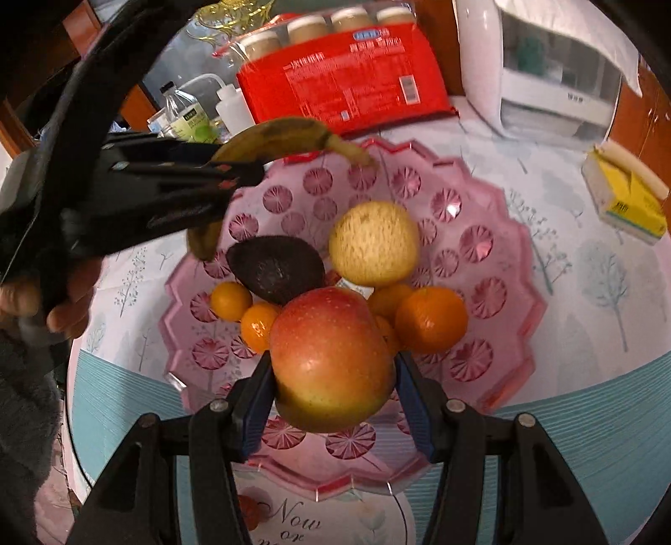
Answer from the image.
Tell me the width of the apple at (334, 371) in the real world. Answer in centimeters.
5.0
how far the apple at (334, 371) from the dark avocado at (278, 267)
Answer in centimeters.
10.7
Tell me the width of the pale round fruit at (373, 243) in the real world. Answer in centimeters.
6.1
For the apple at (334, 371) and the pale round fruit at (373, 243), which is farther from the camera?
pale round fruit
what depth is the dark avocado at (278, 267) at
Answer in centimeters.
18.0
